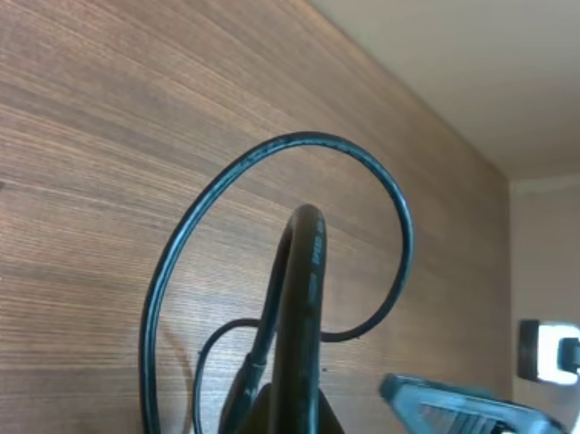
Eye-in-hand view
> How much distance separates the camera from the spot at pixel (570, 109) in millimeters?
702 mm
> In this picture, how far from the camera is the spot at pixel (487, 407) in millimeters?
278 mm
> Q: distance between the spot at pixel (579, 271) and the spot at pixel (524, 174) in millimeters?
205 mm
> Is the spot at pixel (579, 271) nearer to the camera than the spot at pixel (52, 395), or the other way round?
The spot at pixel (52, 395)
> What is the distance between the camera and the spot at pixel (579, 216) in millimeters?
896 mm
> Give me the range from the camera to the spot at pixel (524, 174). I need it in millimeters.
949 mm
